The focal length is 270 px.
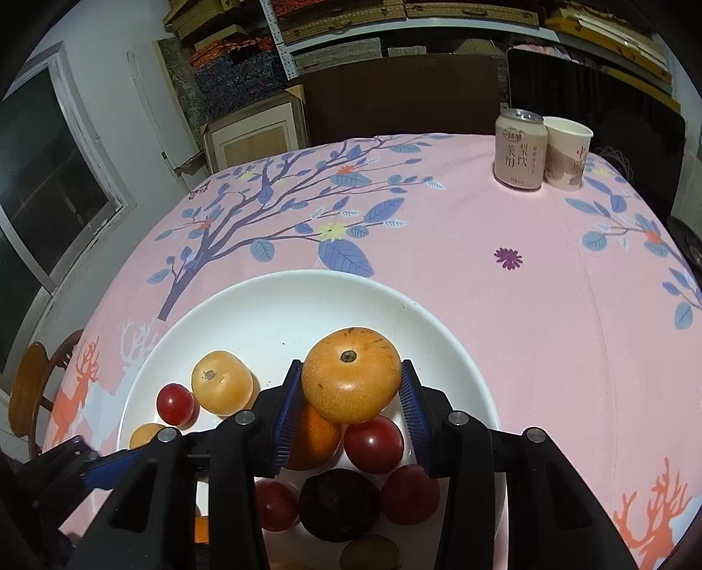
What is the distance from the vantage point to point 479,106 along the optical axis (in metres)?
0.79

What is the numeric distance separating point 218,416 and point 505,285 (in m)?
0.24

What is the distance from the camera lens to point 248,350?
190 millimetres

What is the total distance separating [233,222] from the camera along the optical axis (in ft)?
1.12

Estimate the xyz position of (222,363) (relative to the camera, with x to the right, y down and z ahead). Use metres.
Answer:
(-0.081, 0.040, 0.149)

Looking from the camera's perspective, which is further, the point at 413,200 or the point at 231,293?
the point at 413,200

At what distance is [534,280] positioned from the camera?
0.602 feet

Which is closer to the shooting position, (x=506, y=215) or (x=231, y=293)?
(x=231, y=293)

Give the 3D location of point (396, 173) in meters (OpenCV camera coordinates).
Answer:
(0.056, -0.162, 0.321)

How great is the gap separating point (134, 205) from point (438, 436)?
4.923ft

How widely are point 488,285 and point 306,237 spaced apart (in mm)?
185

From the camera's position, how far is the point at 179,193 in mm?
1179

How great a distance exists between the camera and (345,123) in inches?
39.78

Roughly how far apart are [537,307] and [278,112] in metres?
1.29

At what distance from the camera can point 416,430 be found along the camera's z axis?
0.09 m

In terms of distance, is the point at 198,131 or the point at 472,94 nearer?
the point at 472,94

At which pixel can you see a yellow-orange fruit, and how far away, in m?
(351, 377), 0.102 m

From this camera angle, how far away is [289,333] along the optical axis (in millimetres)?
191
